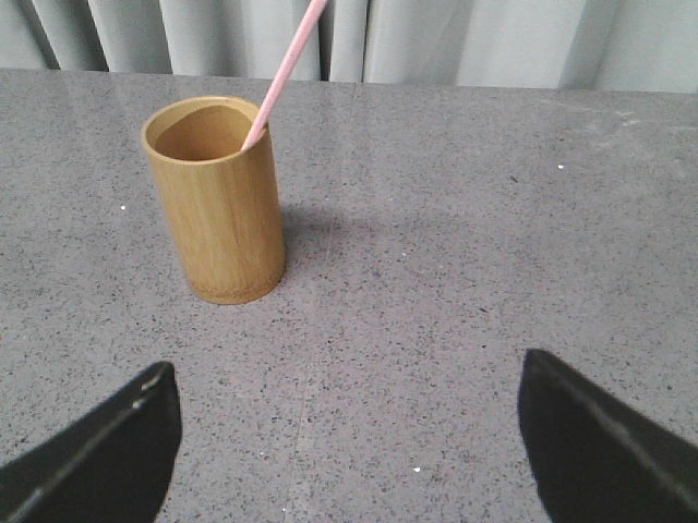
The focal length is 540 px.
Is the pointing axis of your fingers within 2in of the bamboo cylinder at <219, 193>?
No
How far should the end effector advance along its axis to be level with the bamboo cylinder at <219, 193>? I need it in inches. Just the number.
8
